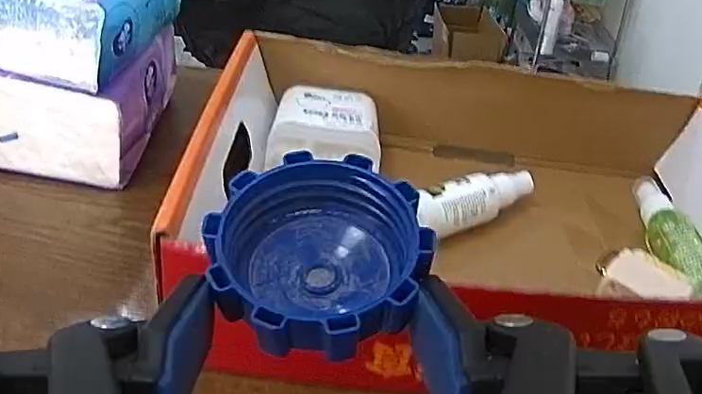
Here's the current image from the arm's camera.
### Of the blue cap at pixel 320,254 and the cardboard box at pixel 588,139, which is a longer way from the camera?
The cardboard box.

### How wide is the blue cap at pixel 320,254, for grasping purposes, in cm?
Approximately 4.8 cm.

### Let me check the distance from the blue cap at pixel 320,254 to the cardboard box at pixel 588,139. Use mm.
Approximately 368 mm.

